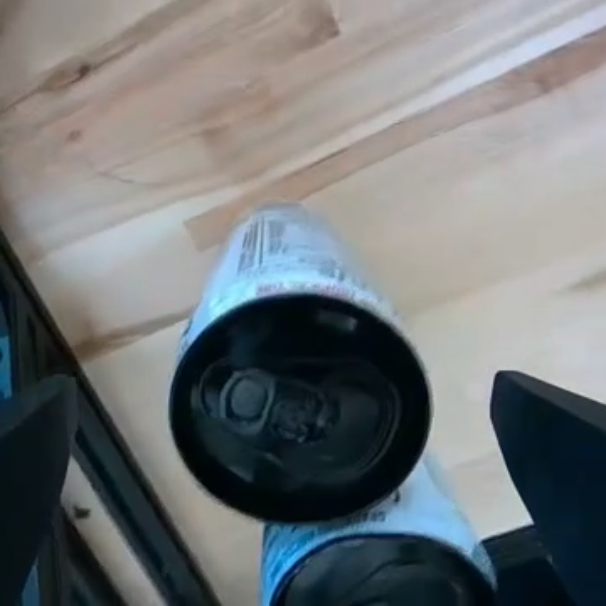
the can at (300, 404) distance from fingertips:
1 centimeter
